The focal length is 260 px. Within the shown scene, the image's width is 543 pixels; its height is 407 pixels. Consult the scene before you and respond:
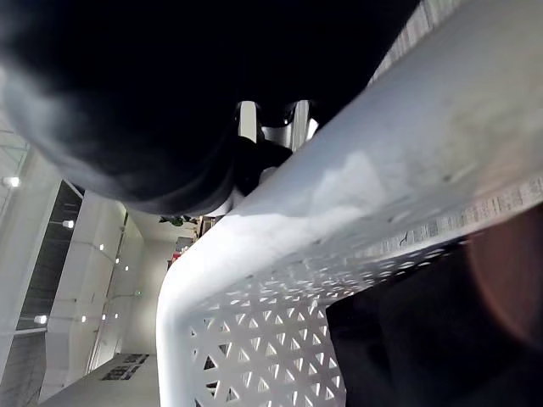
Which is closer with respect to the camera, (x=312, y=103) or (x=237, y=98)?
(x=237, y=98)

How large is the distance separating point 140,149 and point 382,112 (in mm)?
49

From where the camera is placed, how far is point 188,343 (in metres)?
0.143

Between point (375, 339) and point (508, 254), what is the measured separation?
0.092m

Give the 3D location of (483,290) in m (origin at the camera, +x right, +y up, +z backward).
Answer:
(0.091, -0.031, -0.106)

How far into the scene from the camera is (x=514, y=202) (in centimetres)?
7.9

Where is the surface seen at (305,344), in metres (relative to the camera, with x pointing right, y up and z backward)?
(0.030, -0.093, -0.186)

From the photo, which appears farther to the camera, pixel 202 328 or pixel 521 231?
pixel 202 328

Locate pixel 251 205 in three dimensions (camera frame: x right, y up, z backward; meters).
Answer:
(-0.004, 0.003, -0.081)

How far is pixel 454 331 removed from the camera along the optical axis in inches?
4.53

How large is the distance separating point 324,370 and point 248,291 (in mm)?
112

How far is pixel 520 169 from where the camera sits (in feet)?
0.166

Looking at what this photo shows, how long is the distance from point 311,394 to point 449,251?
133 millimetres

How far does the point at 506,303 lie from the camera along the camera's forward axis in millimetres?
100

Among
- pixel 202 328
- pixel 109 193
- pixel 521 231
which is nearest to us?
pixel 109 193

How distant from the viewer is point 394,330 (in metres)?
0.135

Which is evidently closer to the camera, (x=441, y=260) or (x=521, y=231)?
(x=521, y=231)

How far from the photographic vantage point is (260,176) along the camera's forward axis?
0.099 m

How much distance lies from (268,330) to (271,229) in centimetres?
12.2

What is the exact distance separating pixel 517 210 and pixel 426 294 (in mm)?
57

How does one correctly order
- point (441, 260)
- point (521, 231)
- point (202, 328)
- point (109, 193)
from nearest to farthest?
point (109, 193) → point (521, 231) → point (441, 260) → point (202, 328)

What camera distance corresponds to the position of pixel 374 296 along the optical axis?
0.535 feet

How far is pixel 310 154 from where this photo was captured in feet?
0.213
